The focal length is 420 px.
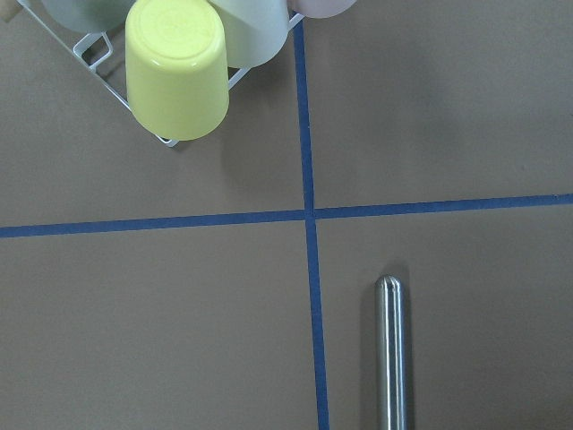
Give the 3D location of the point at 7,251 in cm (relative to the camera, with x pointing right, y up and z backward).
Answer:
(-26.2, -3.2, -38.9)

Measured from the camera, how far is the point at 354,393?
0.38 m

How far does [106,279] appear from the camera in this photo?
0.39 m

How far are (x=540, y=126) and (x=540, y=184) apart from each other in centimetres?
5.6

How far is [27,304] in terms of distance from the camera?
1.263 ft

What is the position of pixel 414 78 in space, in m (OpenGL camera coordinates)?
(0.123, 0.134, -0.402)

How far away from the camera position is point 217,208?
392mm

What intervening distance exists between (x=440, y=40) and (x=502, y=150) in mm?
122

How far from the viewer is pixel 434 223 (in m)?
0.39

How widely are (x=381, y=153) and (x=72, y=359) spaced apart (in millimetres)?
345

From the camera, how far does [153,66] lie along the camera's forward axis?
0.24 metres

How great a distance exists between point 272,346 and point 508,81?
0.34m

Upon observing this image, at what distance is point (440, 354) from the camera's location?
0.38 metres

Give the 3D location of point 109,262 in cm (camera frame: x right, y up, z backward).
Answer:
(-16.5, -4.2, -38.8)

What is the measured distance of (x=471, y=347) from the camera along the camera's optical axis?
15.01 inches

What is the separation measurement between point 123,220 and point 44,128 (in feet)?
0.39

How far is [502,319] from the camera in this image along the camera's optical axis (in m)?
0.38

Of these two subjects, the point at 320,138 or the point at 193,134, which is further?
the point at 320,138

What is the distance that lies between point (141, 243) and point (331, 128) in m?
0.21
